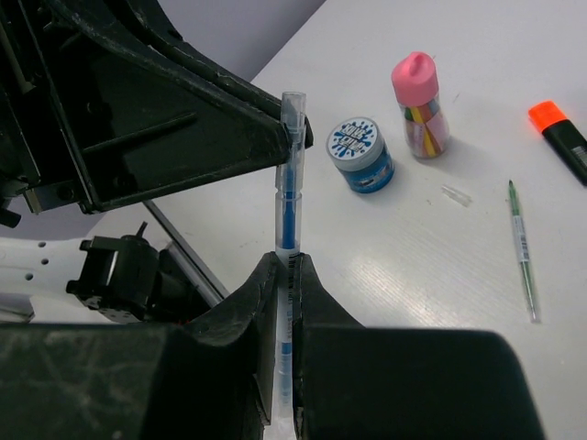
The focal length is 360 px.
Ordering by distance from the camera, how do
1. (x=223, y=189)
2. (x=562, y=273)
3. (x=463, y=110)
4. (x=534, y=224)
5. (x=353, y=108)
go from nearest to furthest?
(x=562, y=273)
(x=534, y=224)
(x=463, y=110)
(x=353, y=108)
(x=223, y=189)

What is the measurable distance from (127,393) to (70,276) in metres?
0.400

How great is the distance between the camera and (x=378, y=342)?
0.033 metres

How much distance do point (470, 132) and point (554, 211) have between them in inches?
5.18

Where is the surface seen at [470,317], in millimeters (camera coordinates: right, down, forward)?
(158, 94, 333)

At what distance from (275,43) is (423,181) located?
0.479 metres

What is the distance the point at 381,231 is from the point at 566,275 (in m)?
0.178

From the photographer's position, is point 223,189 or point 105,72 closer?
point 105,72

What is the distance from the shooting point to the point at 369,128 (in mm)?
402

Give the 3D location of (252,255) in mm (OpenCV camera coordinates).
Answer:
(-65, 51, 481)

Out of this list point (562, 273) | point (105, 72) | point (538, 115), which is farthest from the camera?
point (538, 115)

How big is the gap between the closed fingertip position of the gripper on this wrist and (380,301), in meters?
0.254

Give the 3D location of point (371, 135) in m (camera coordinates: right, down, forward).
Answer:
(0.077, -0.091, 0.397)

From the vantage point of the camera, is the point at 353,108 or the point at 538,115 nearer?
the point at 538,115

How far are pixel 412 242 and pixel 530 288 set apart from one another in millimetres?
117

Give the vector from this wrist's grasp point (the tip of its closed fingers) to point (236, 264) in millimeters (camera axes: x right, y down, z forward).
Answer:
(-82, 44, 336)

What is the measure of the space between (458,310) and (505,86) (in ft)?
0.920

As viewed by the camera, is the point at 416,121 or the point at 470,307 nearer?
the point at 470,307

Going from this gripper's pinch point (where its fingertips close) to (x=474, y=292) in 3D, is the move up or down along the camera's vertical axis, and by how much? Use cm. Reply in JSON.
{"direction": "down", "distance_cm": 5.3}

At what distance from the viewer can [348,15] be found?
0.640 meters

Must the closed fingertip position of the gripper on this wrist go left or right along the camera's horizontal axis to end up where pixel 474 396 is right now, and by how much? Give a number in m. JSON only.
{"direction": "right", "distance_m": 0.020}

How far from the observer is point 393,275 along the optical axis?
1.262ft

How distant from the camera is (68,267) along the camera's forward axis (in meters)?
0.363

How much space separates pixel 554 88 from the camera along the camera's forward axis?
40.2 centimetres

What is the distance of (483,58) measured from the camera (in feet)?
1.524

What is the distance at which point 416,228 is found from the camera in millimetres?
397

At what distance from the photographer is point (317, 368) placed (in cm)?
3.1
